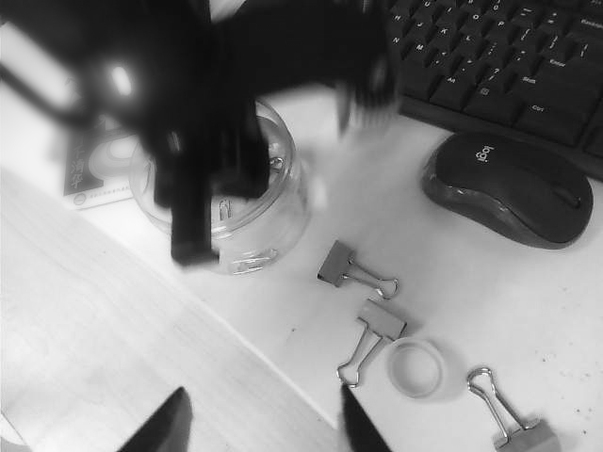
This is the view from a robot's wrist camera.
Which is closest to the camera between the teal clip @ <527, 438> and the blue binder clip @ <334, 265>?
the teal clip
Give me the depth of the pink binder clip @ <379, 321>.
about 9.7 inches
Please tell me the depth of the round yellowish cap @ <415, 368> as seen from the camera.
about 9.3 inches
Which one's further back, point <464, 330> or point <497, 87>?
point <497, 87>
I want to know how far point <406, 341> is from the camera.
about 9.4 inches
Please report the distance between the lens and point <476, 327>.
about 9.6 inches
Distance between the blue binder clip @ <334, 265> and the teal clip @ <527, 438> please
about 5.2 inches
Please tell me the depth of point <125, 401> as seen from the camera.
about 12.6 inches
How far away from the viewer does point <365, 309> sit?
about 9.9 inches
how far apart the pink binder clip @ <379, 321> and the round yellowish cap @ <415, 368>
about 1.2 inches
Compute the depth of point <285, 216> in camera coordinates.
about 11.1 inches
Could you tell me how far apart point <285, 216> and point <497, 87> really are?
about 6.6 inches
